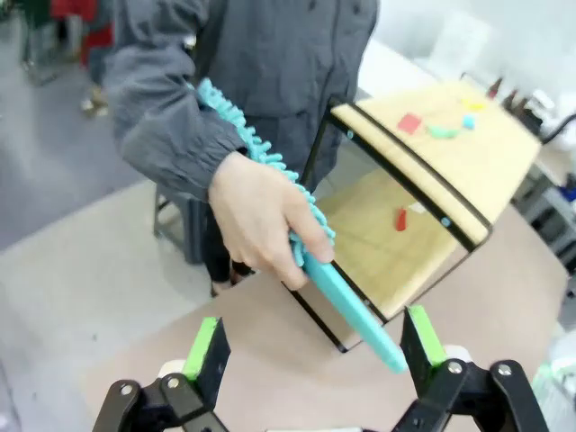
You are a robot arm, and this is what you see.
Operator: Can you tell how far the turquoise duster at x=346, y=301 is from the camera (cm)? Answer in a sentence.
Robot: Measured from the camera, the turquoise duster at x=346, y=301 is 26.3 cm away.
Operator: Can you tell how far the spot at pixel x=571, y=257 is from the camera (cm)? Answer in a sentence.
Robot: Measured from the camera, the spot at pixel x=571, y=257 is 171.5 cm away.
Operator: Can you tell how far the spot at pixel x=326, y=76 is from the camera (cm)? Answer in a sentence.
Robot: Measured from the camera, the spot at pixel x=326, y=76 is 56.7 cm away.
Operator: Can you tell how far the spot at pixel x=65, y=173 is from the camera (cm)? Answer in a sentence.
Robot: Measured from the camera, the spot at pixel x=65, y=173 is 164.1 cm away.
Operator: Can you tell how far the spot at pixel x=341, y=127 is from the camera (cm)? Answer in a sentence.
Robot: Measured from the camera, the spot at pixel x=341, y=127 is 32.7 cm away.
